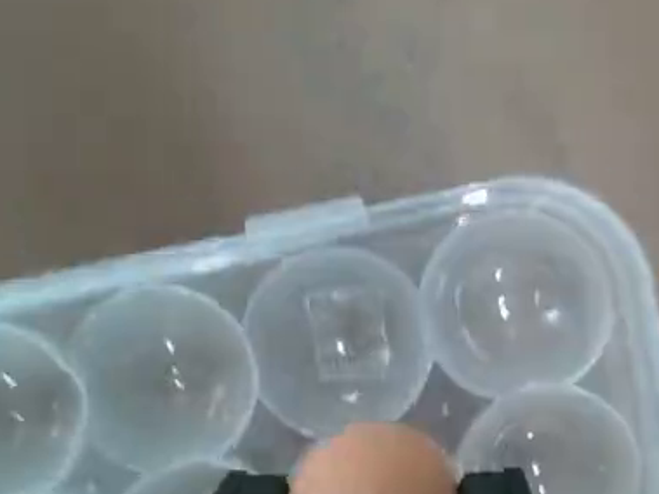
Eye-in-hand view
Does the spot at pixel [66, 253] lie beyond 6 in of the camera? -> yes
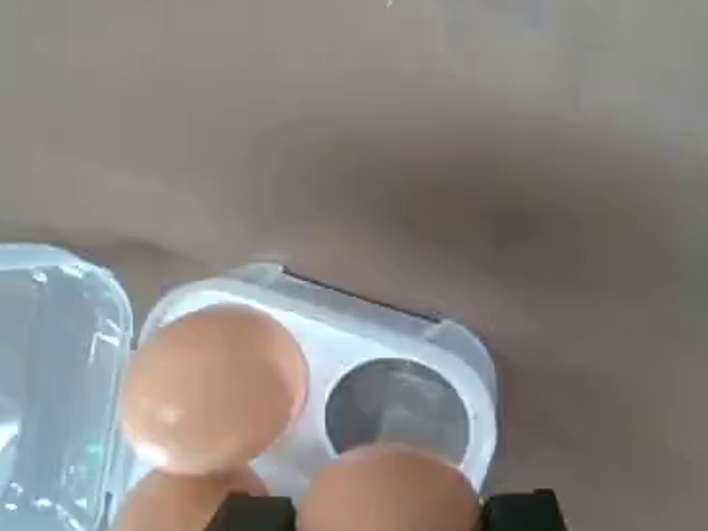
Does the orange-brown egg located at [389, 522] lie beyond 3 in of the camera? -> yes
